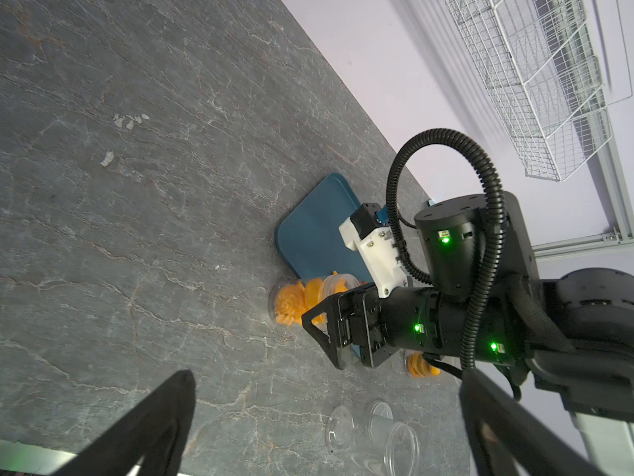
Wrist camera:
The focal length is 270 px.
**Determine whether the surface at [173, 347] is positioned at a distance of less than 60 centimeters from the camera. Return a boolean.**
true

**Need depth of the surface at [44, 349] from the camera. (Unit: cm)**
23.2 centimeters

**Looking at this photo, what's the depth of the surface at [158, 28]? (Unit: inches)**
13.9 inches

